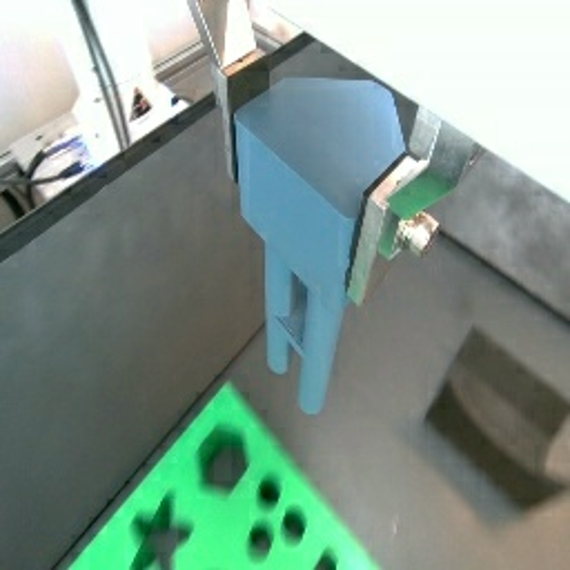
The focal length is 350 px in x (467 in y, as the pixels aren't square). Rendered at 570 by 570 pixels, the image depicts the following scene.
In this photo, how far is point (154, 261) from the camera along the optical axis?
0.390m

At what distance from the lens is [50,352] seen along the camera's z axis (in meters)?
0.337

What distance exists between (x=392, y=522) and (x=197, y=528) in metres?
0.201

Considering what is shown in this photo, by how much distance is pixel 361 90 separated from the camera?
0.158 metres

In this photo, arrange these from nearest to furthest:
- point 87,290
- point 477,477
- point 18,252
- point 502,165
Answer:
point 18,252, point 87,290, point 477,477, point 502,165

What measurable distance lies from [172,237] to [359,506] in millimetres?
304

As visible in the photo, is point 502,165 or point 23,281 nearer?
point 23,281

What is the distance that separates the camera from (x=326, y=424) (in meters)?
0.413

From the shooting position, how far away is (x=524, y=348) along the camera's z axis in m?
0.458

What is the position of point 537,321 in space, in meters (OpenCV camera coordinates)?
(0.360, 0.036, 0.479)

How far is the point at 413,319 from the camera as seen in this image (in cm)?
48.1

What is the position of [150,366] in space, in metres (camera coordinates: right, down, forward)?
(-0.143, 0.066, 0.389)

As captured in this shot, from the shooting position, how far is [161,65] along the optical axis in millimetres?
842

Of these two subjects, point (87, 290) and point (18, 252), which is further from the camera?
point (87, 290)

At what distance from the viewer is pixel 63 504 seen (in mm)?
346

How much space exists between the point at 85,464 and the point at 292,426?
8.78 inches

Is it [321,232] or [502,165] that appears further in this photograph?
[502,165]

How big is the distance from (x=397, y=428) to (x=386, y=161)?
1.080ft

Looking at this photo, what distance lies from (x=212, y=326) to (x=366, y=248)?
0.326 metres

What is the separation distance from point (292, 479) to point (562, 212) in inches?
17.90

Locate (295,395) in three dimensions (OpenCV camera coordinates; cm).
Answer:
(2.1, 10.0, 43.0)

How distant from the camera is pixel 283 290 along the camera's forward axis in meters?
0.201

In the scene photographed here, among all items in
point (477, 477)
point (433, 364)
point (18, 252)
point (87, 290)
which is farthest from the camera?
point (433, 364)
